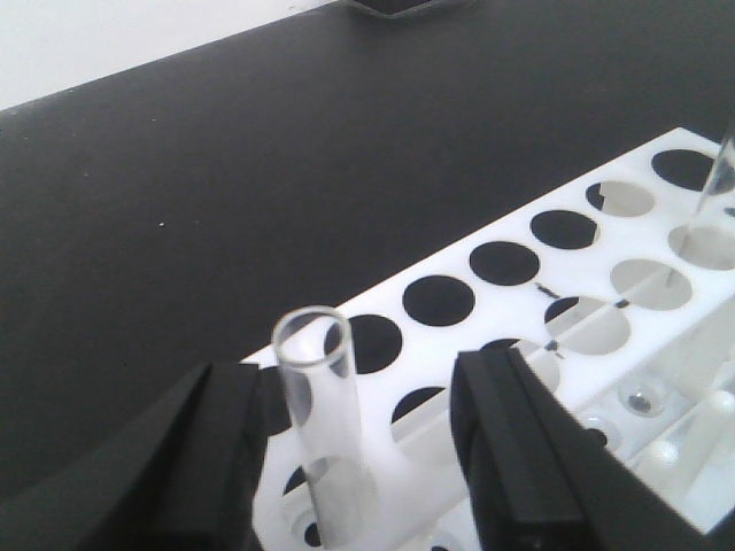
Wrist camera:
Identify the one closer to the camera: the point at (227, 524) or the point at (381, 196). The point at (227, 524) is closer.
Which one is less deep in the scene, the point at (628, 18) or the point at (718, 471)? It looks like the point at (718, 471) is nearer.
Range to the point at (89, 107)? I'd estimate 535 mm.
Estimate how far from the lens the point at (356, 249) is. 354 mm from the camera.
What distance is there between the point at (227, 524) and the point at (628, 18)? 618 mm or so.
In three-dimensional space, how far apart are the point at (718, 471) and the point at (44, 123)? Somewhere around 558 mm.
What is the distance between the point at (89, 107) and the point at (356, 249), measured point to point? The distance is about 337 mm.
What distance separates the point at (44, 123) from the camera? 522 mm.
